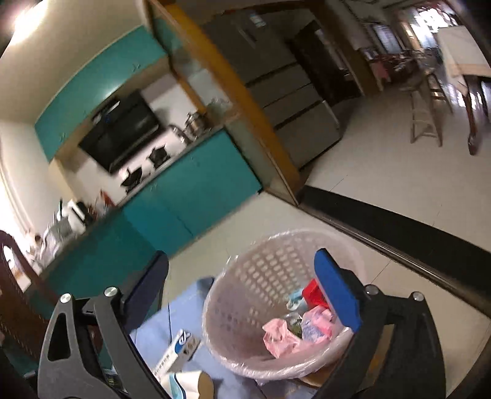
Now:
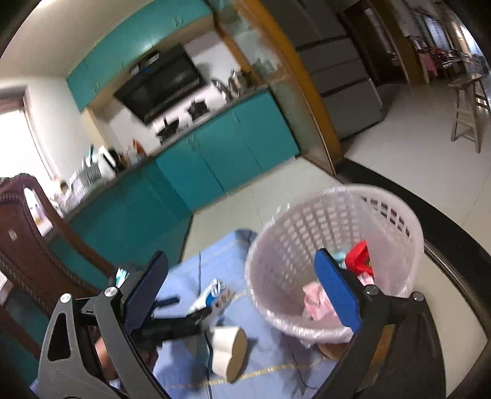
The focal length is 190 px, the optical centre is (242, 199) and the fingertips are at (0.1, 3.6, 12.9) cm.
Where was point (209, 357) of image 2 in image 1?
[182, 396]
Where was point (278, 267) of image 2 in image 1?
[236, 313]
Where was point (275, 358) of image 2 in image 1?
[240, 395]
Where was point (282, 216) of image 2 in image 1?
[232, 266]
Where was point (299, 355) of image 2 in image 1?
[269, 389]
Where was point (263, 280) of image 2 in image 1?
[220, 328]
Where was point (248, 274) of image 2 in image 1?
[204, 324]
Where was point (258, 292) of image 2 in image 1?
[214, 340]
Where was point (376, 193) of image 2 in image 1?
[320, 232]
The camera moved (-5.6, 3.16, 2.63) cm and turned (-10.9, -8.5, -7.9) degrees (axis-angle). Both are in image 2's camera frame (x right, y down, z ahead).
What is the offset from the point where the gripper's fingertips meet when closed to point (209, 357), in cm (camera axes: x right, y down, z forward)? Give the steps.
Match in image 1: (182, 396)
Lens distortion: too large to triangulate
Estimated depth ~ 19.7 cm
Right of the camera ~ -4.8 cm
Down from the camera ~ 22.5 cm
From the fingertips = (right, down, depth) - fingertips = (-4.8, 22.5, 19.7) - (0.1, 3.6, 12.9) = (-4.9, 18.9, 6.8) cm
Between the fingers? no
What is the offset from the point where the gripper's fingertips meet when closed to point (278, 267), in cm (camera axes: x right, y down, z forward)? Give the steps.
Match in image 1: (236, 313)
Lens distortion: too large to triangulate
Estimated depth ~ 34.1 cm
Right of the camera ~ 6.9 cm
Down from the camera ~ 13.0 cm
From the fingertips = (right, down, depth) - fingertips = (6.9, 13.0, 34.1) - (0.1, 3.6, 12.9) = (6.8, 9.4, 21.2) cm
Between the fingers? no
